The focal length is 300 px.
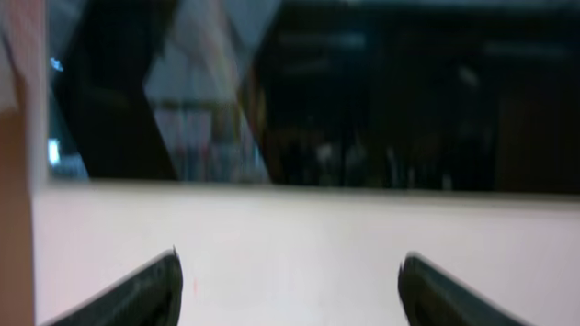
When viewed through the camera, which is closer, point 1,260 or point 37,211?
point 1,260

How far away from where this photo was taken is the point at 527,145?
2.054ft

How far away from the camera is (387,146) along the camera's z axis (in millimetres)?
631

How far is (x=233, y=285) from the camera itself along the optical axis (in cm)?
64.3

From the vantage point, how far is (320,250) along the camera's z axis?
63.7cm

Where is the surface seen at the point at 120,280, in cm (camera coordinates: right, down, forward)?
(-36.7, 25.5, 64.3)

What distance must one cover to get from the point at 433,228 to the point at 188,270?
0.533m

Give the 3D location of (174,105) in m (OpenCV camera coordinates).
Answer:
(-0.248, -0.124, 0.641)

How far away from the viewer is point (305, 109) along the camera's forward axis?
631 millimetres

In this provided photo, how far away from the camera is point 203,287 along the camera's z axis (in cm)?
64.3

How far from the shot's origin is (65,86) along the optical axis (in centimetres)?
64.2

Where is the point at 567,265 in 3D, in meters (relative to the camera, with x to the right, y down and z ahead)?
(0.606, 0.225, 0.641)

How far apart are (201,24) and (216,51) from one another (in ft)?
0.208

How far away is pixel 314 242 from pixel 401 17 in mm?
500

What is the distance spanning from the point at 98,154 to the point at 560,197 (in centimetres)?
100.4

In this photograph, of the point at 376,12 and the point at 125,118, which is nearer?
the point at 376,12

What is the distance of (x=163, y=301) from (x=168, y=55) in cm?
64.9

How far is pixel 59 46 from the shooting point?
634 mm

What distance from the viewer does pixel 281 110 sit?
0.633 metres

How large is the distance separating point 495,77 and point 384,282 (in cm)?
49.2
